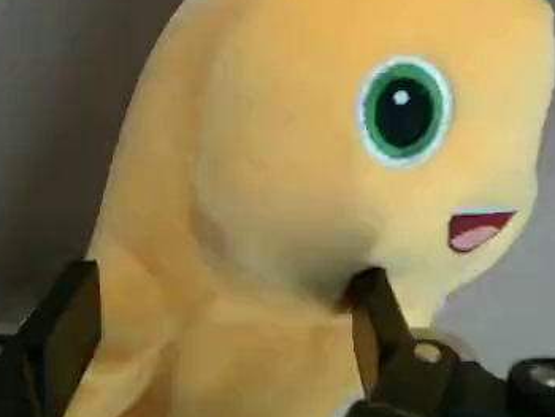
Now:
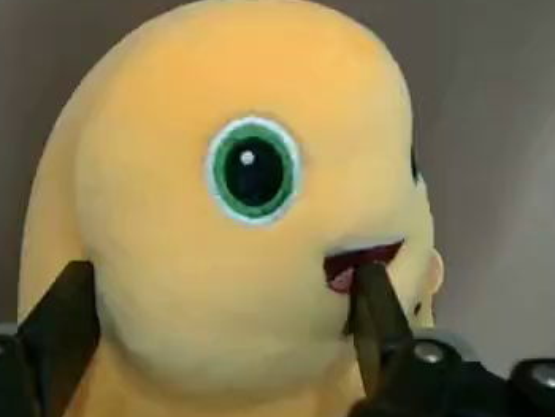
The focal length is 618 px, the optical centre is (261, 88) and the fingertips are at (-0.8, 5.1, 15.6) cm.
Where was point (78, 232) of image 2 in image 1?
[199, 130]
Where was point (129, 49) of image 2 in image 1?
out of view
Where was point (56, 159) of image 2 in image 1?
[187, 46]
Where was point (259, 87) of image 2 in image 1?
[427, 30]
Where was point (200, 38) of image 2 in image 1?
out of view
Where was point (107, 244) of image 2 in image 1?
[235, 152]
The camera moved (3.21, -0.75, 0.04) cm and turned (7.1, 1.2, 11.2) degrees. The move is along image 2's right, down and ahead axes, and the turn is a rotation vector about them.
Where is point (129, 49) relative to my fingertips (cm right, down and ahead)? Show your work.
Same point in image 1: out of view, so can't triangulate
Depth by eye ≈ 14.7 cm
Right of the camera = (x - centre x) * depth / focal length = (129 - 261) * 14.7 / 618 = -3.1 cm
Down from the camera = (y - centre y) * depth / focal length = (49 - 88) * 14.7 / 618 = -0.9 cm
From the fingertips = (right, down, depth) - fingertips = (-3.1, -0.9, 14.7) - (-0.8, 5.1, 15.6) = (-2.3, -6.0, -0.9) cm
Between the fingers? no
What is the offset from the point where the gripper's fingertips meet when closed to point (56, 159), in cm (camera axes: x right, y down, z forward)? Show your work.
Same point in image 1: (187, 46)
Lens distortion: small
Without the rotation = (187, 46) rotated by (-7.1, -1.2, -11.2) degrees = (175, 139)
Shift in x = 175 - 56 = 119 px
Pixels from centre = 175 - 261 = -86 px
Depth = (focal length * move right - pixels from centre * move ahead) / shift = (618 * 3.21 - (-86) * 0.04) / 119 = (1983.78 - (-3.44)) / 119 = 1987.22 / 119 = 16.7 cm
Right of the camera = (x - centre x) * depth / focal length = (56 - 261) * 16.7 / 618 = -5.5 cm
Down from the camera = (y - centre y) * depth / focal length = (159 - 88) * 16.7 / 618 = 1.9 cm
From the fingertips = (right, down, depth) - fingertips = (-5.5, 1.9, 16.7) - (-0.8, 5.1, 15.6) = (-4.7, -3.2, 1.1) cm
Between the fingers? no
